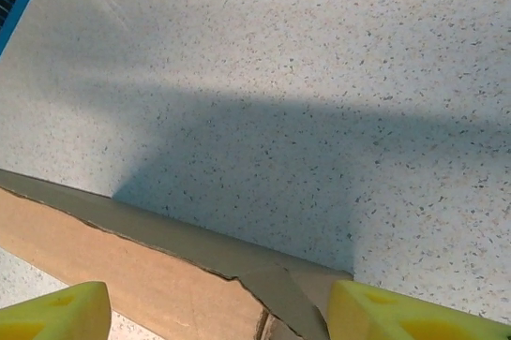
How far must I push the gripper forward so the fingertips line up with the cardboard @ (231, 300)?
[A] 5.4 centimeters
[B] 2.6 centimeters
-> [A]
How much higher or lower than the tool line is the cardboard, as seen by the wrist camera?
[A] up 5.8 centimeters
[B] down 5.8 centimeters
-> [B]
